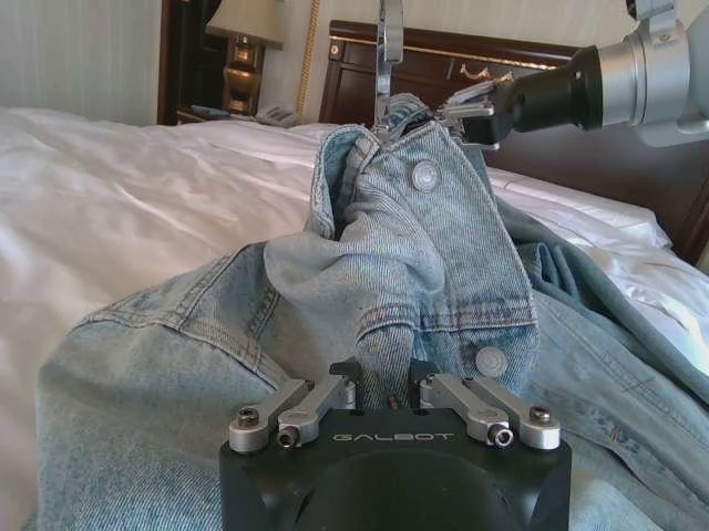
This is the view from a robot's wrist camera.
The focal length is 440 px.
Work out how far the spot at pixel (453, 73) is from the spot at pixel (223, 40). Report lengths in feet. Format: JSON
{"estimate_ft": 7.4}
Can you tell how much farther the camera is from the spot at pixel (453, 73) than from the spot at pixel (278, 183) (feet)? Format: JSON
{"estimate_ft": 3.2}
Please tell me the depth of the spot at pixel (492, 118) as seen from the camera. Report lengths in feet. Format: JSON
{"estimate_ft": 1.2}
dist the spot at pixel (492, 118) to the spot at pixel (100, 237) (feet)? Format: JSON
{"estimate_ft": 1.6}
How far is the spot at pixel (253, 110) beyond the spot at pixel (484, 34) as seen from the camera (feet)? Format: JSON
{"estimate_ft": 2.4}
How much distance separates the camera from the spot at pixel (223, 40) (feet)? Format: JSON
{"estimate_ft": 11.2}
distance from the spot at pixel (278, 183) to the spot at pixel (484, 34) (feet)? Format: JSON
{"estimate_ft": 4.8}
